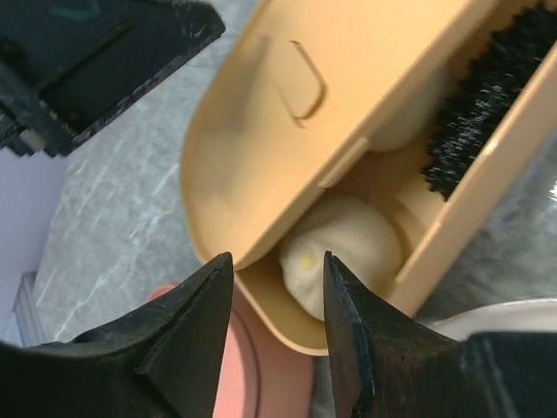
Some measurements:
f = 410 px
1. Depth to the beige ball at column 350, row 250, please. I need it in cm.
16.6
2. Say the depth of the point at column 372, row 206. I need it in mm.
183
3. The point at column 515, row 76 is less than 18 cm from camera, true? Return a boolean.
True
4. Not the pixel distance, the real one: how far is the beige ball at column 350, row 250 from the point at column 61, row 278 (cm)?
46.5
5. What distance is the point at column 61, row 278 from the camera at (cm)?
51.3
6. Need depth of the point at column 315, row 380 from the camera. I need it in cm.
21.3
